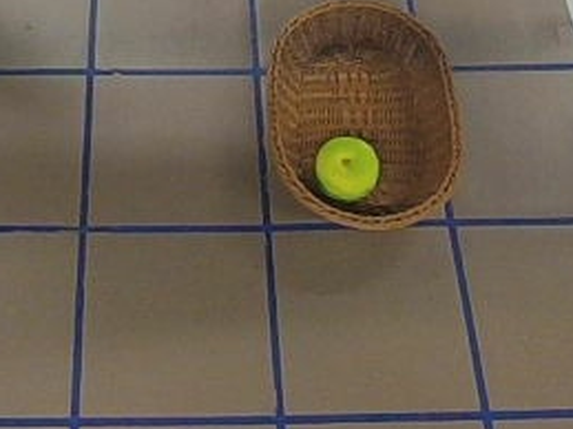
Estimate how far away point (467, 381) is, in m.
0.96
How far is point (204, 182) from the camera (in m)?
1.09
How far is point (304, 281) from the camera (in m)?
1.02
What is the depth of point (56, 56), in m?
1.20
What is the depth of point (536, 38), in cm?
120.1
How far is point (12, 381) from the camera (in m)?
0.97
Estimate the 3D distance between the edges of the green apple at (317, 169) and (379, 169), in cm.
7.6
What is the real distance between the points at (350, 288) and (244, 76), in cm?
33.5
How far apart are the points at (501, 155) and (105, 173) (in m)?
0.54
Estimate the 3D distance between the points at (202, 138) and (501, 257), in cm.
41.4
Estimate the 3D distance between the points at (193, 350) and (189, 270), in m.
0.10
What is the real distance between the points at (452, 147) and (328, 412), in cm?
36.4
